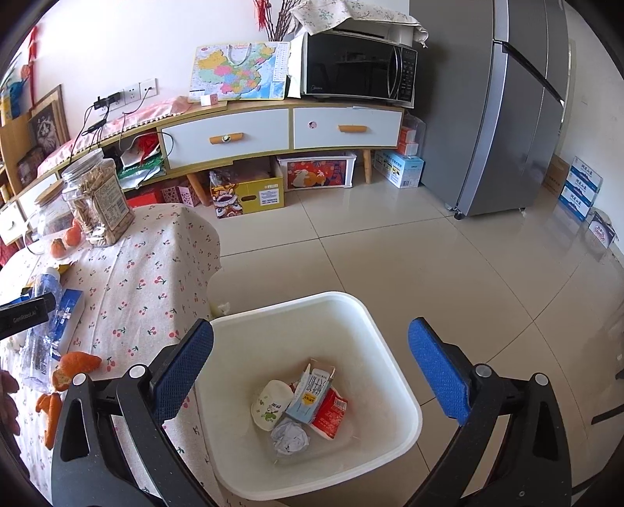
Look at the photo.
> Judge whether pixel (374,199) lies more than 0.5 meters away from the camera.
Yep
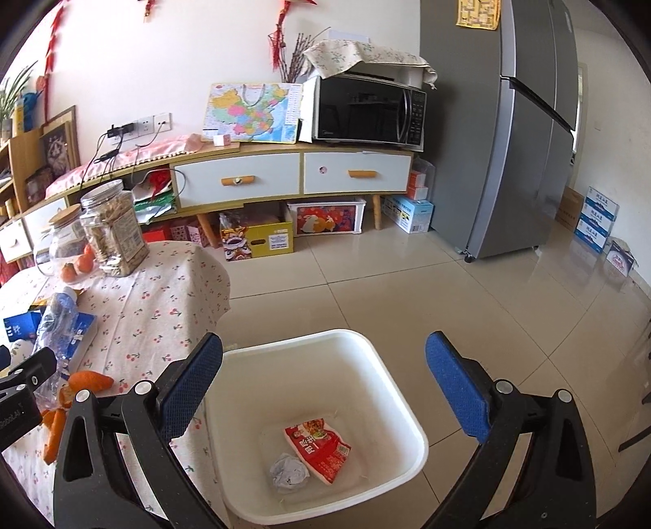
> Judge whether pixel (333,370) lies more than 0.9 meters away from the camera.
Nope
